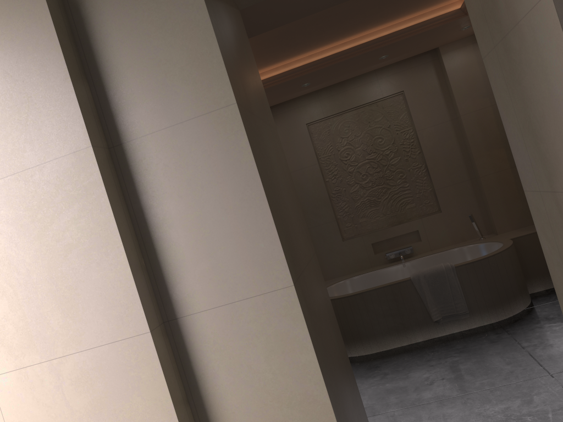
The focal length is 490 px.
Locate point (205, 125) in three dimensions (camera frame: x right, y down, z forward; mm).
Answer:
(-255, -288, 1634)

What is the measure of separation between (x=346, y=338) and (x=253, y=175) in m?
3.01

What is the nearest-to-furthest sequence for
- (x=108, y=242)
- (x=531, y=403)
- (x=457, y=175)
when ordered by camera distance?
(x=108, y=242), (x=531, y=403), (x=457, y=175)

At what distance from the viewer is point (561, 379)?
9.21 feet

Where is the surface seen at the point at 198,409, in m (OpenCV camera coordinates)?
(-0.29, 0.69, 1.69)

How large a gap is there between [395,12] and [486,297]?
7.98 ft

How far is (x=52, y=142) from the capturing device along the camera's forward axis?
1604 millimetres

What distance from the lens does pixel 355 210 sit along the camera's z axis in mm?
5229

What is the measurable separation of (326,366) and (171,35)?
126 cm

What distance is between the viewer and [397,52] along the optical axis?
4550 mm

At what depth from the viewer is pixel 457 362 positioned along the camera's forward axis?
3472 mm

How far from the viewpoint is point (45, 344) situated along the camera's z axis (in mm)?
1646

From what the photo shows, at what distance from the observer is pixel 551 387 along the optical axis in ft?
9.02

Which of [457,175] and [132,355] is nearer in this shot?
[132,355]

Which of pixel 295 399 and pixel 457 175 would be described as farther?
pixel 457 175

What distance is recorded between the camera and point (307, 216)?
529 centimetres

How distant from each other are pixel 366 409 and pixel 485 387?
0.75m

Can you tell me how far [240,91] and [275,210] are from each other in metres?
0.45

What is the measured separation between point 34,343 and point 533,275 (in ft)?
13.8

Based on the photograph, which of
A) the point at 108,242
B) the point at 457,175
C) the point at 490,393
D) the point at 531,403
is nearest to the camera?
the point at 108,242

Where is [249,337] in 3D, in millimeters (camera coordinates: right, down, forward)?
(-109, 428, 1648)

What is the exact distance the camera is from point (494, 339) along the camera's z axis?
3.67 metres

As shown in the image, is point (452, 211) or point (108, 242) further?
point (452, 211)
